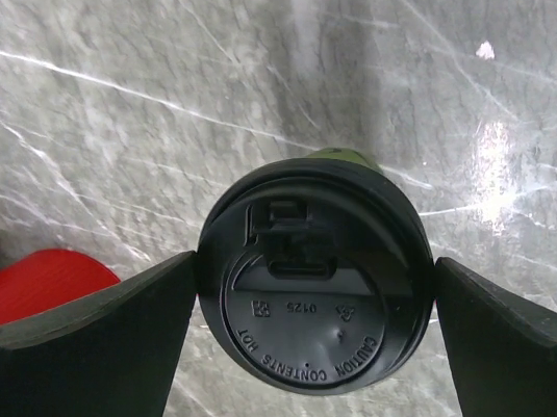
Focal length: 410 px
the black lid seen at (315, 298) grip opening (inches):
3.2
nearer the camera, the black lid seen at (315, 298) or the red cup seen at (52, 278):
black lid
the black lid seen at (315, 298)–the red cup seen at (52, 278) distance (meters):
0.224
